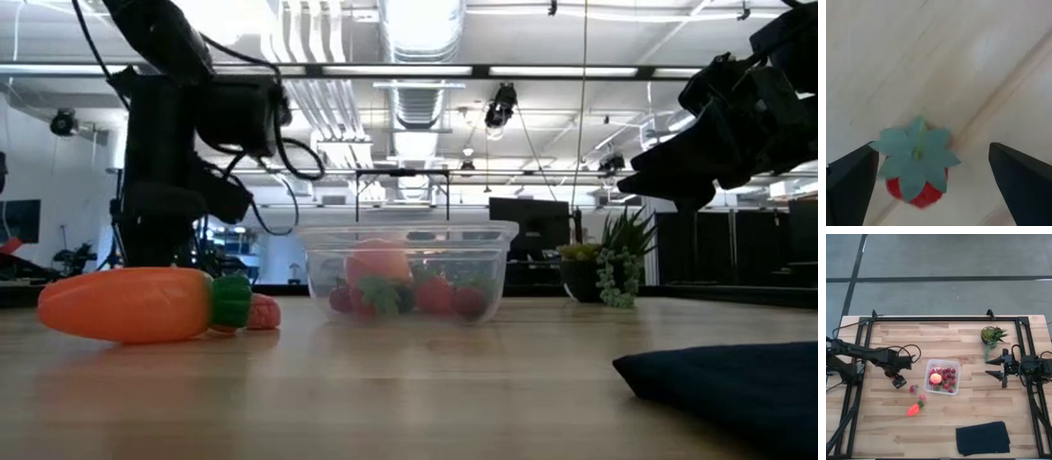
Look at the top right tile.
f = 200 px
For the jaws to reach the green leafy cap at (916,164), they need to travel 1.0 centimetres left, 0.1 centimetres down and 1.3 centimetres back.
